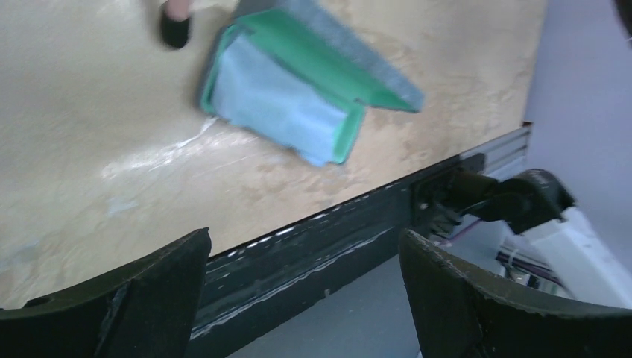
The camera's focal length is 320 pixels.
In camera coordinates, the case @ (290, 104) has a depth of 11.2 in.
Along the camera's viewing axis, the surface at (516, 36) is 20.7 in out.
Of the surface at (560, 207) and the surface at (153, 144), nearest the camera position is the surface at (153, 144).
Measured from the camera, the surface at (276, 104) is 10.7 in away.
The z-distance from the camera to the surface at (261, 292) is 12.8 in.
The depth of the surface at (115, 156) is 8.5 in.
From where the picture was taken, the surface at (349, 335) is about 17.6 in away.
distance from the case @ (290, 104) to the surface at (560, 207) is roughly 13.9 in
